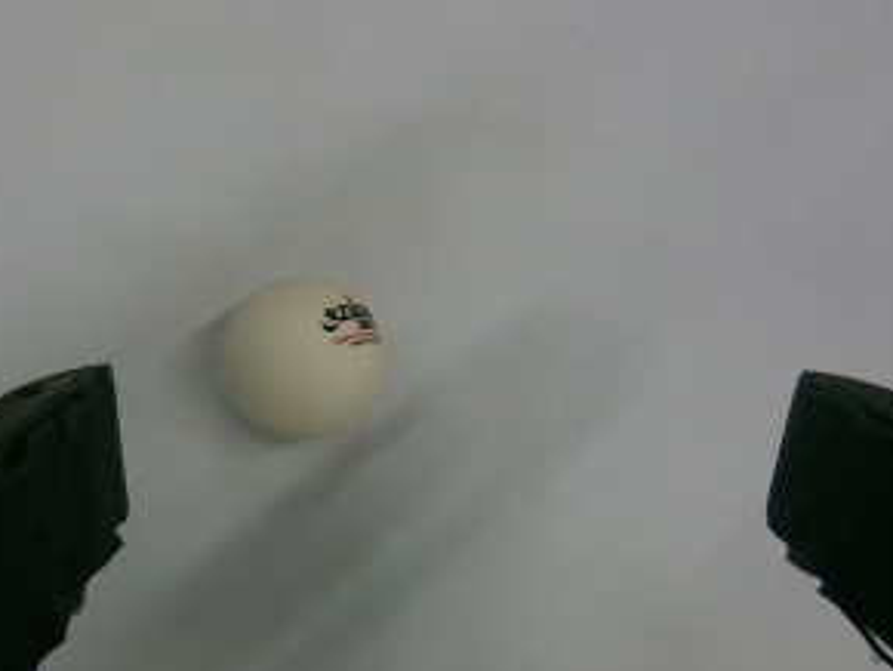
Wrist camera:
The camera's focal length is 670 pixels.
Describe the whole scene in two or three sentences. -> A single off-white ball with black and red printing rests on a plain, pale grey surface. Two dark gripper jaws reach in from the lower left and lower right edges, and soft shadows fall across the surface.
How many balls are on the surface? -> There is one ball on the surface.
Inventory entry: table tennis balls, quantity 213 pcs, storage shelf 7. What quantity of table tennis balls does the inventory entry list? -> The entry lists 213 pcs.
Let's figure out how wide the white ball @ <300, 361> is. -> It's about 0.040 meters across.
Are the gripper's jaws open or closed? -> Open, spread wide apart
